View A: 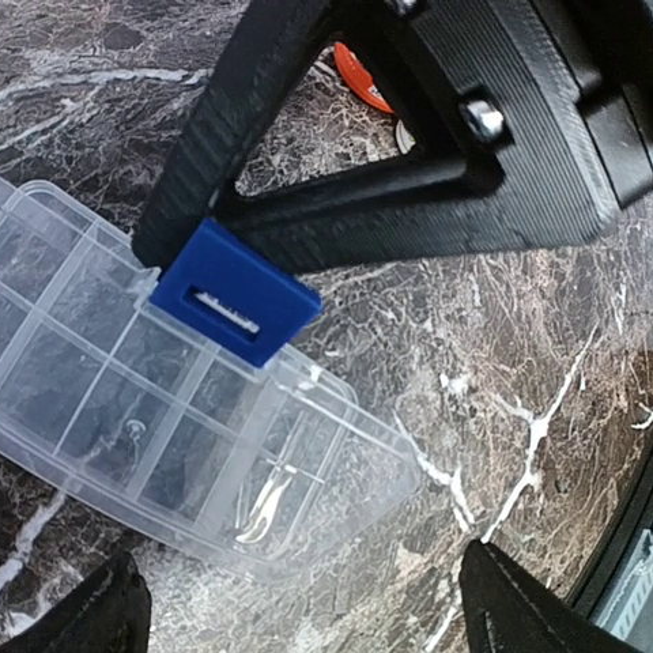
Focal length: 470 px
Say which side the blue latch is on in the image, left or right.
left
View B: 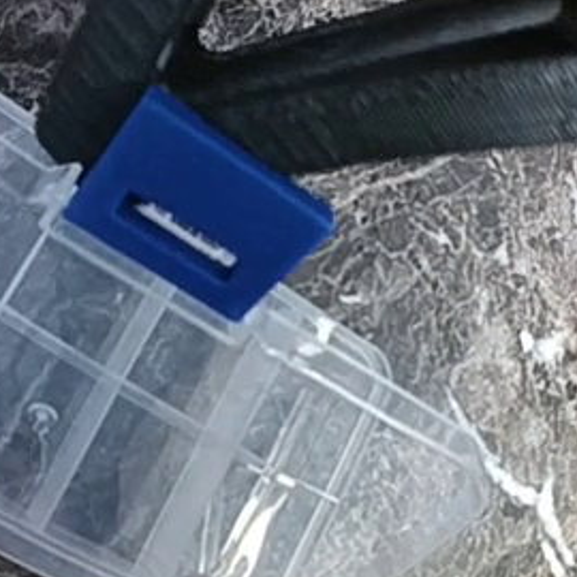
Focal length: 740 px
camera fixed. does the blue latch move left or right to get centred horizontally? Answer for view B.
right
